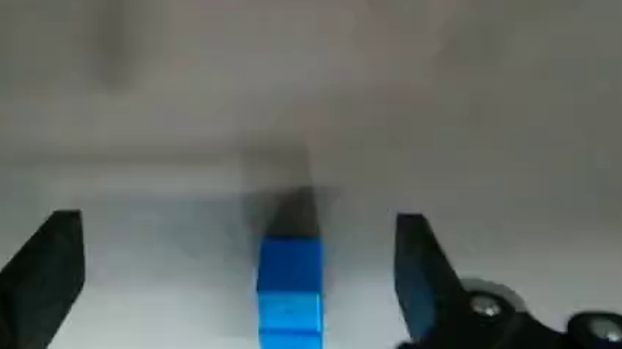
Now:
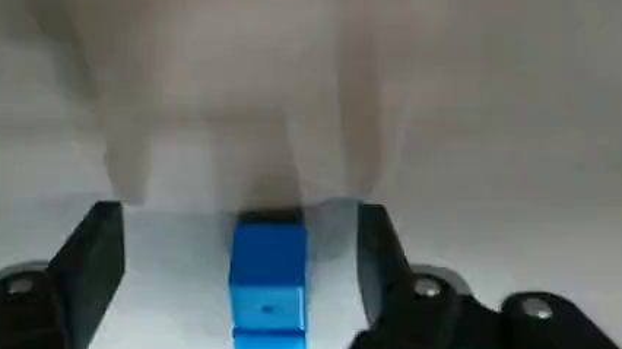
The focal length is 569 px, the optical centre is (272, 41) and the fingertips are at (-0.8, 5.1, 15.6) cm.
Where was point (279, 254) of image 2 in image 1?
[301, 264]
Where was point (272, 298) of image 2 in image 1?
[293, 302]
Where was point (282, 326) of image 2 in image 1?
[301, 327]
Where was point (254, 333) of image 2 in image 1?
[276, 332]
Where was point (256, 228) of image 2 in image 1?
[280, 242]
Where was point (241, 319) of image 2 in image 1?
[265, 320]
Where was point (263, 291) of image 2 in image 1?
[286, 296]
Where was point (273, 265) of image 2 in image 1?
[297, 274]
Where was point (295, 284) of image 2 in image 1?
[315, 290]
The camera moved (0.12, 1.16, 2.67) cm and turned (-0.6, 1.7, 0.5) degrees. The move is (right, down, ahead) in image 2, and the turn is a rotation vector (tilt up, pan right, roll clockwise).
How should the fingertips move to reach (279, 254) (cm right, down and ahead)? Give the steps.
In image 1: (301, 264)
Lens distortion: small
With the camera's turn undone = (301, 264) rotated by (0.6, -1.7, -0.5) degrees = (286, 257)
Parallax in x = 286 − 279 = 7 px, too small to triangulate
Depth by eye ≈ 14.3 cm
Right of the camera = (x − centre x) × depth ÷ focal length = (279 − 272) × 14.3 ÷ 569 = 0.2 cm
Down from the camera = (y − centre y) × depth ÷ focal length = (254 − 41) × 14.3 ÷ 569 = 5.4 cm
Offset = (right, down, depth) − fingertips = (0.2, 5.4, 14.3) − (-0.8, 5.1, 15.6) = (1.0, 0.3, -1.3) cm
Between the fingers? yes
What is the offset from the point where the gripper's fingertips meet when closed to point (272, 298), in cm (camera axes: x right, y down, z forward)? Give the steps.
In image 1: (293, 302)
Lens distortion: small
With the camera's turn undone = (293, 302) rotated by (0.6, -1.7, -0.5) degrees = (278, 295)
Parallax in x = 278 − 272 = 6 px, too small to triangulate
Depth by eye ≈ 13.7 cm
Right of the camera = (x − centre x) × depth ÷ focal length = (272 − 272) × 13.7 ÷ 569 = 0.0 cm
Down from the camera = (y − centre y) × depth ÷ focal length = (298 − 41) × 13.7 ÷ 569 = 6.2 cm
Offset = (right, down, depth) − fingertips = (0.0, 6.2, 13.7) − (-0.8, 5.1, 15.6) = (0.8, 1.1, -1.9) cm
Between the fingers? yes
